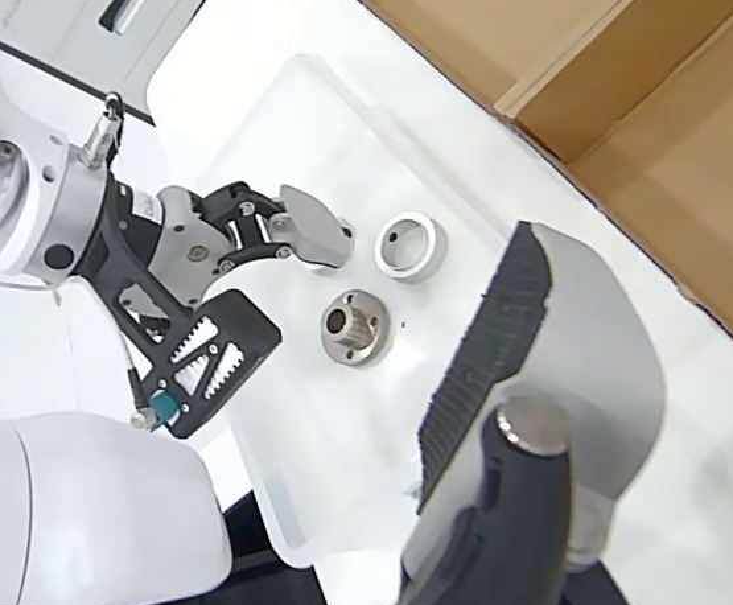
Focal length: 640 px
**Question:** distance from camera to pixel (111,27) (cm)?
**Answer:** about 93.9 centimeters

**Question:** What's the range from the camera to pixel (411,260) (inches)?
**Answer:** about 18.5 inches

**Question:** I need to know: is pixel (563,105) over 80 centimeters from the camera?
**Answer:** no

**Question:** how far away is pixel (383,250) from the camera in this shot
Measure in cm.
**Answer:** about 47.6 centimeters

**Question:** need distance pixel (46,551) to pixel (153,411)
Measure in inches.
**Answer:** about 9.9 inches

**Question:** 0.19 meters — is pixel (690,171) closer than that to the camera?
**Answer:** no

